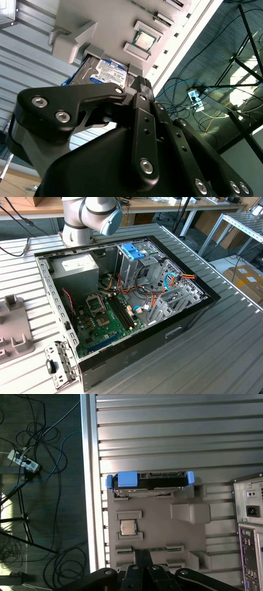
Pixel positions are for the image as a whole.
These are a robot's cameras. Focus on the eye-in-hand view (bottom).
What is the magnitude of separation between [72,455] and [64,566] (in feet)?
2.699

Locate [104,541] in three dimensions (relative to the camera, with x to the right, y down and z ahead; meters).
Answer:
(-0.061, 0.106, 0.370)

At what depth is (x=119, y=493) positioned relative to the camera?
0.263 metres

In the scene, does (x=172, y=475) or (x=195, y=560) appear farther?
(x=195, y=560)

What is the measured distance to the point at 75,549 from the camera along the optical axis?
118.0 cm

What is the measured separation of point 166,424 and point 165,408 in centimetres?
3.8

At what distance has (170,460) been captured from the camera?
1.256 ft

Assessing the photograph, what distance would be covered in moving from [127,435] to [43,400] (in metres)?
1.226

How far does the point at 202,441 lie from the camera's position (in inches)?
15.23

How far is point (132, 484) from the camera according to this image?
0.216m

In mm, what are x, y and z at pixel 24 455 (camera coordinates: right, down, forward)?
(-794, -296, 1192)

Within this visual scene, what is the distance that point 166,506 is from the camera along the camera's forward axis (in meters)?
0.369

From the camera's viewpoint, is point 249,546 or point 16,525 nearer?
point 249,546

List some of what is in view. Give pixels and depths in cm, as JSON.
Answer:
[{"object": "processor chip", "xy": [127, 526], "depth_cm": 35.5}, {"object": "grey holder plate", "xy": [159, 529], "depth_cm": 36.6}, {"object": "disk", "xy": [150, 481], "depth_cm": 22.2}]

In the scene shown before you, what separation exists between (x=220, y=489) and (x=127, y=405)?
0.298 metres

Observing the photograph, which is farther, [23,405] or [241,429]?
[23,405]

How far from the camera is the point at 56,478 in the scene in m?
1.206

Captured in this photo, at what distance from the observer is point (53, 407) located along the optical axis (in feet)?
4.049
